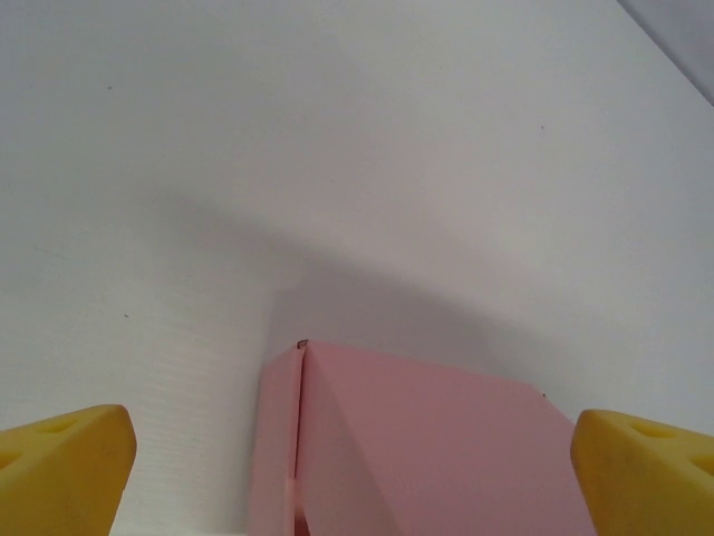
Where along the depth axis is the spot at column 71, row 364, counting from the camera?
Approximately 16.9 cm.

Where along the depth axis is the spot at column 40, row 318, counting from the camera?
Approximately 16.5 cm.

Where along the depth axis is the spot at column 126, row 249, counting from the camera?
Approximately 18.1 cm.

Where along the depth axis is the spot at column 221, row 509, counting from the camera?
Approximately 19.3 cm.

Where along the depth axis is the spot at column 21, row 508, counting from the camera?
Approximately 6.3 cm.

